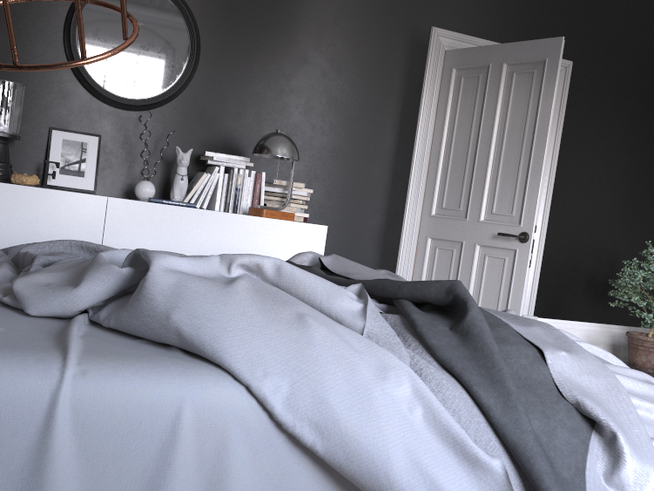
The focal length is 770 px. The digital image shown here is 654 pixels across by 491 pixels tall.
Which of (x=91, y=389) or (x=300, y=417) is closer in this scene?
(x=91, y=389)

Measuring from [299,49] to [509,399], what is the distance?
14.2 feet

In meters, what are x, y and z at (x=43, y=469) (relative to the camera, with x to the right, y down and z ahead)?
(-0.56, 0.44, 1.50)

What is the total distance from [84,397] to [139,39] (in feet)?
13.5

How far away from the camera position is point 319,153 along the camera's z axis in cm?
586

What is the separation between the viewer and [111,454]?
5.13 ft

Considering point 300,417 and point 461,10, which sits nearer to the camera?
point 300,417

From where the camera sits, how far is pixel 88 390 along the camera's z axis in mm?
1543

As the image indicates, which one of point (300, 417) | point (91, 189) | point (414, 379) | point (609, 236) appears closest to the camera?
point (300, 417)

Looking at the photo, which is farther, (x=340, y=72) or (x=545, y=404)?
(x=340, y=72)

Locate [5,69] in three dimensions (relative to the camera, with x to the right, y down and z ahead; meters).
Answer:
(-0.26, -0.14, 0.62)

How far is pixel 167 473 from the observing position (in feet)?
5.26

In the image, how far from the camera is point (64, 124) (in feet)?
16.7

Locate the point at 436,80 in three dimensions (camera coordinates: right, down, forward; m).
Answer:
(0.87, -1.30, 6.20)

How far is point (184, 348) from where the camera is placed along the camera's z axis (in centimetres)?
177

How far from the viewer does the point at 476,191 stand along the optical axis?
584cm

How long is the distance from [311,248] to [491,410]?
342 centimetres

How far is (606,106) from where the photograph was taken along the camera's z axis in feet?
22.7

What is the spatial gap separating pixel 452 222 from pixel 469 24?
1626mm

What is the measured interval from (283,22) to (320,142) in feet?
3.00

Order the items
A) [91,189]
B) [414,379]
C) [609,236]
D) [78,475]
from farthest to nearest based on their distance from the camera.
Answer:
[609,236] → [91,189] → [414,379] → [78,475]

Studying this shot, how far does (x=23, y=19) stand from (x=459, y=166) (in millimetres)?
3297

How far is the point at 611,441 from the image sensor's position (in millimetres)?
1880
